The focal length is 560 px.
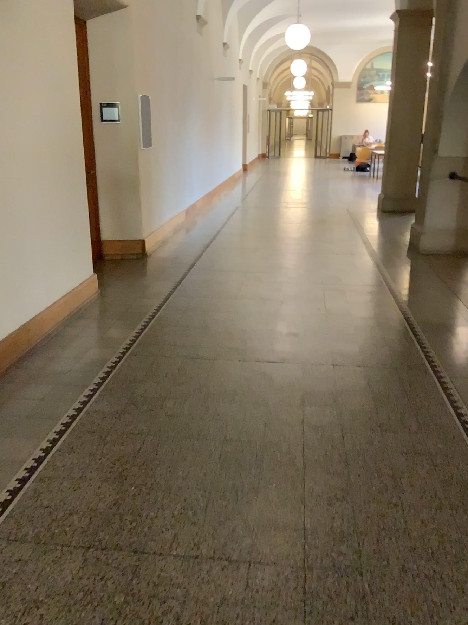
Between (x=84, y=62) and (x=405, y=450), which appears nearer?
(x=405, y=450)

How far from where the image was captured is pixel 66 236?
4.45 metres

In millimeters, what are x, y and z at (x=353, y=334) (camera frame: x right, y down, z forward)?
(886, 162, 4194)

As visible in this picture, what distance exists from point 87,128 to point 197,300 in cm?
177

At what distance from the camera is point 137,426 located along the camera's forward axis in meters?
2.97

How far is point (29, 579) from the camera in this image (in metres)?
1.97

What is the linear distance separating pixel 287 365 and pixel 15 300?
1.82 m

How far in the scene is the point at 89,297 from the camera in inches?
194

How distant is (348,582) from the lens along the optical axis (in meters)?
1.98

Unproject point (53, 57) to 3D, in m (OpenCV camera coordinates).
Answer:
(-1.33, -1.87, 4.07)

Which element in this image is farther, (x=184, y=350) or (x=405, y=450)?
(x=184, y=350)

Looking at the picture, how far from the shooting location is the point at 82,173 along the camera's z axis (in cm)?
480

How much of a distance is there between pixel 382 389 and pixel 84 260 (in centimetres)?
281

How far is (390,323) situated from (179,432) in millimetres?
2154

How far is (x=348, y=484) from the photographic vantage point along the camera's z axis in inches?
98.6

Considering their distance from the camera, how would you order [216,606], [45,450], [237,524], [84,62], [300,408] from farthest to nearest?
[84,62] → [300,408] → [45,450] → [237,524] → [216,606]

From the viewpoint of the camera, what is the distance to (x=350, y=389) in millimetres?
3381

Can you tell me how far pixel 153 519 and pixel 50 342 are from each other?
2103 mm

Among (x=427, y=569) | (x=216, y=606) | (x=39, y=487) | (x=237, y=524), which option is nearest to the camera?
(x=216, y=606)

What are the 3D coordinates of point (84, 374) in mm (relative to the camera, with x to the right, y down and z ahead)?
(-944, 388, 3563)

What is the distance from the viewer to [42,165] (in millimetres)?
3958

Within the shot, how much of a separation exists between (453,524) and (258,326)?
7.66 feet

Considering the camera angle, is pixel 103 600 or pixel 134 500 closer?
pixel 103 600
